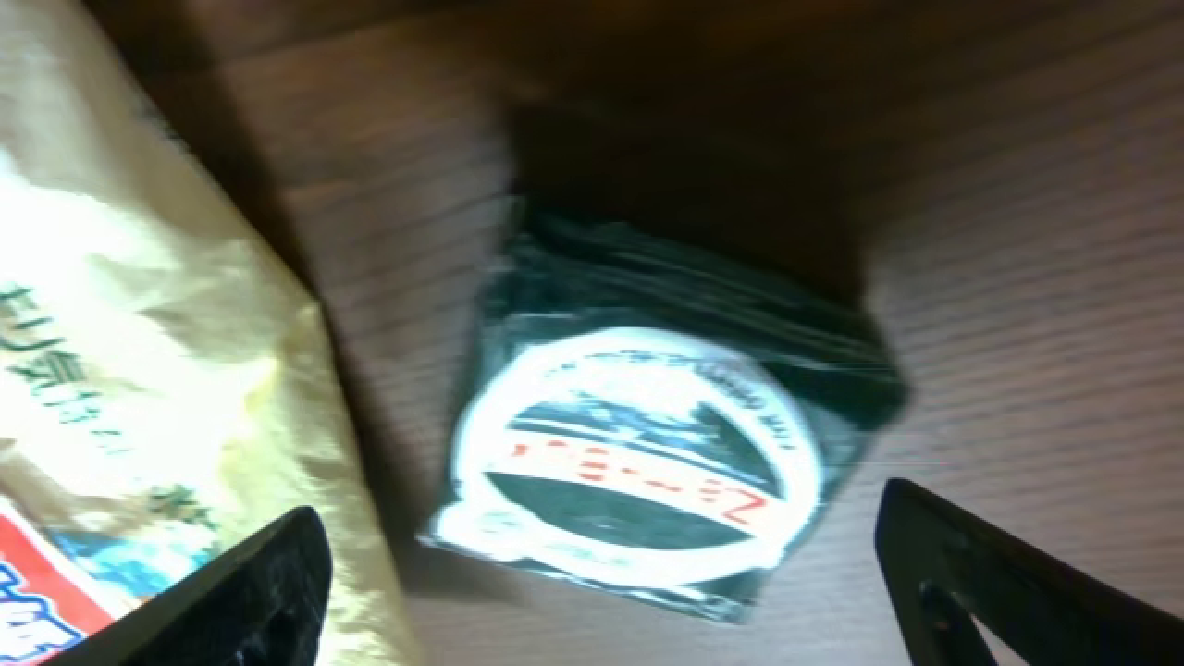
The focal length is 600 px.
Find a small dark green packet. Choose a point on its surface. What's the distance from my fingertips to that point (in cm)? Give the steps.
Where the fingertips would meet: at (585, 550), depth ≈ 9.5 cm
Small dark green packet: at (685, 389), depth ≈ 8.5 cm
Ahead = object depth − fingertip depth = 8.5 − 9.5 = -1.0 cm
Right of the fingertips ≈ 1.4 cm
Down from the fingertips ≈ -2.7 cm
Total distance = √(ahead² + right² + down²) = √((-1.0)² + 1.4² + (-2.7)²) = 3.2 cm
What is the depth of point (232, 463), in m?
0.106
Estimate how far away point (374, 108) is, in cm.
9.3
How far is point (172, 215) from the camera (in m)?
0.086
